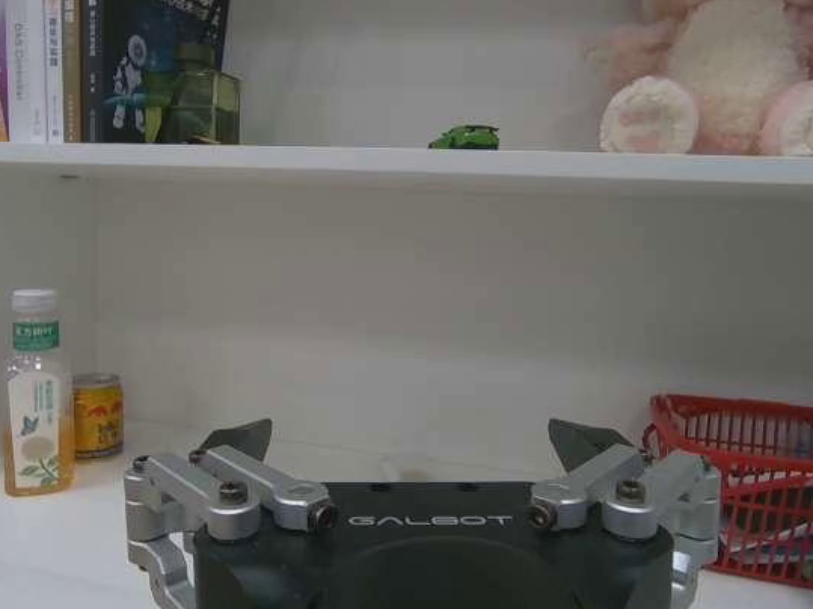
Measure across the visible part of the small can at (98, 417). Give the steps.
Physical size ≈ 9.4 cm
Edges: (98, 374), (98, 457)
Size in the image = 457 − 374 = 83 px
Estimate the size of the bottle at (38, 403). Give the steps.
Physical size ≈ 20.4 cm
Edges: (38, 290), (38, 493)
Size in the image = 493 − 290 = 203 px
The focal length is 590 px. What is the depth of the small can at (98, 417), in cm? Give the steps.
Depth = focal length × physical size ÷ size in the image = 590 × 9.4 ÷ 83 = 66.8 cm
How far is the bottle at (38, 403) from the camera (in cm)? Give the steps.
Depth = focal length × physical size ÷ size in the image = 590 × 20.4 ÷ 203 = 59.3 cm
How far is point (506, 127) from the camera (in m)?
0.665
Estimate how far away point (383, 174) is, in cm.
49.1
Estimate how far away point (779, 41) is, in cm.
48.6
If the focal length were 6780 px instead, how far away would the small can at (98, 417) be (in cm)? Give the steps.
Depth = focal length × physical size ÷ size in the image = 6780 × 9.4 ÷ 83 = 767.9 cm
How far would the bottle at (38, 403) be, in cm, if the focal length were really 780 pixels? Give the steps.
Depth = focal length × physical size ÷ size in the image = 780 × 20.4 ÷ 203 = 78.4 cm
